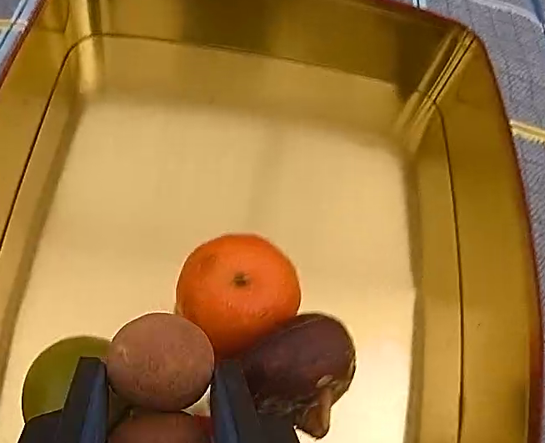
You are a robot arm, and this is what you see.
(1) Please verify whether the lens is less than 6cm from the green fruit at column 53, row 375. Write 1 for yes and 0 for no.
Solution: 0
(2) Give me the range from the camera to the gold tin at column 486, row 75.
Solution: 19.0cm
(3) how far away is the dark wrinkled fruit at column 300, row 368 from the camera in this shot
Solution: 13.0cm
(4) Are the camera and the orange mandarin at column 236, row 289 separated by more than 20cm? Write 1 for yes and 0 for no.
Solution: 0
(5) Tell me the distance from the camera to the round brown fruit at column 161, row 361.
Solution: 10.9cm
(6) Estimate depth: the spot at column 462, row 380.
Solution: 18.0cm
